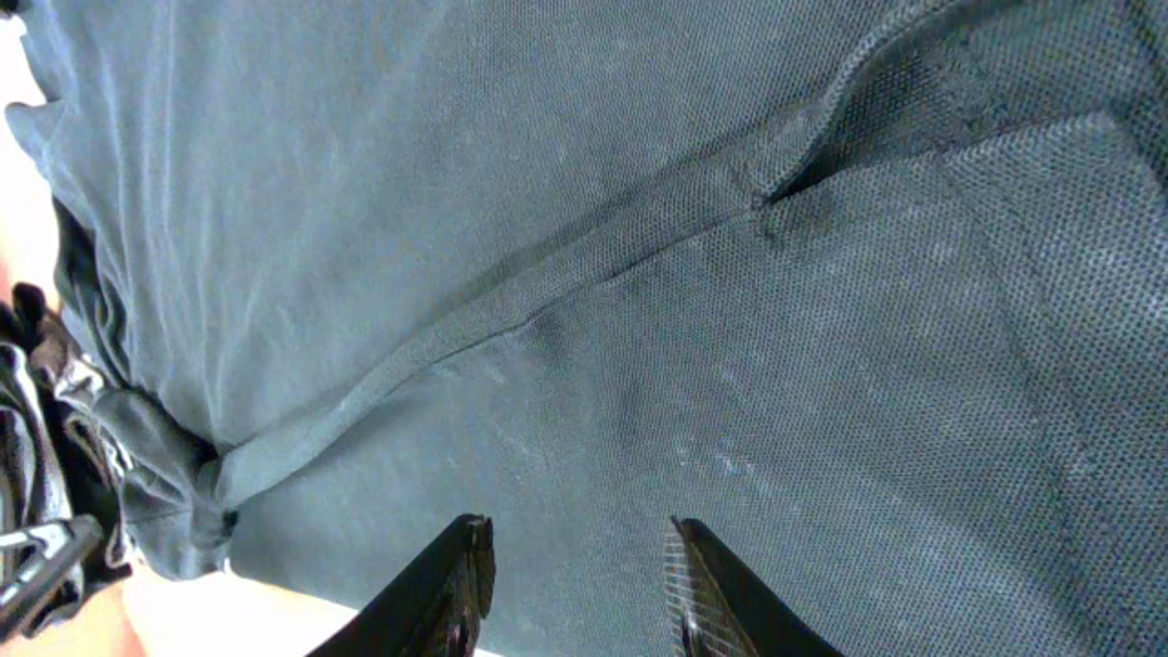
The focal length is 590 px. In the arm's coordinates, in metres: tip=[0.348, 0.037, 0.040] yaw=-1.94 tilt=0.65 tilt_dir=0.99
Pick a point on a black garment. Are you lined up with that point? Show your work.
Black garment: pixel (577, 271)
Spot straight below the gripper: (716, 425)
Error right in the picture ≈ -0.040 m
Error up in the picture ≈ 0.031 m
Picture right, in the arm's axes = (cos(yaw), sin(yaw)) = (cos(-1.94), sin(-1.94)) = (-0.361, -0.933)
Picture up, in the arm's axes = (-sin(yaw), cos(yaw)) = (0.933, -0.361)
Move = error right × picture right + error up × picture up = -0.040 × (-0.361, -0.933) + 0.031 × (0.933, -0.361) = (0.043, 0.026) m
Target = tip + move = (0.348, 0.037) + (0.043, 0.026) = (0.391, 0.063) m
Distance to move = √(0.043² + 0.026²) = 0.050 m
Lined up (within 0.02 m)? 0.050 ≥ 0.02, so no
